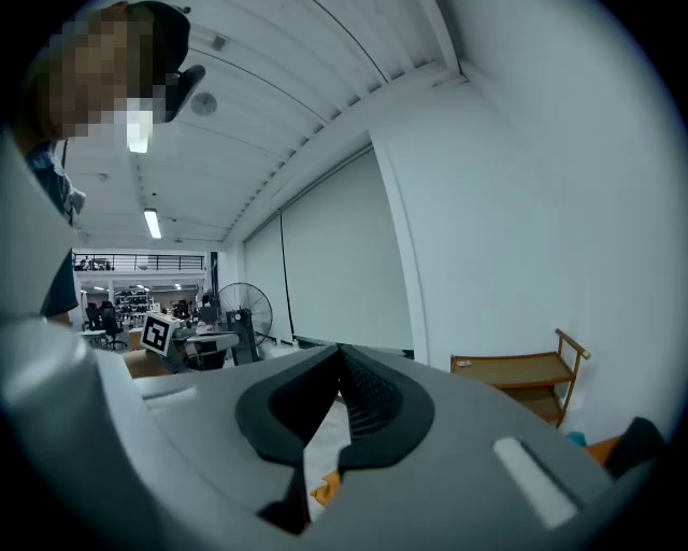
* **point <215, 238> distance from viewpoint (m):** 3.640
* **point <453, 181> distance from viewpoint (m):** 0.852
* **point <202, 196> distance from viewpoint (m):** 2.097
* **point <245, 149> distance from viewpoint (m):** 1.549
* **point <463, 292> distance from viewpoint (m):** 0.850
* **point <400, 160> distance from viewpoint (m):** 1.065
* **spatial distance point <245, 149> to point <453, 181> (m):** 2.235
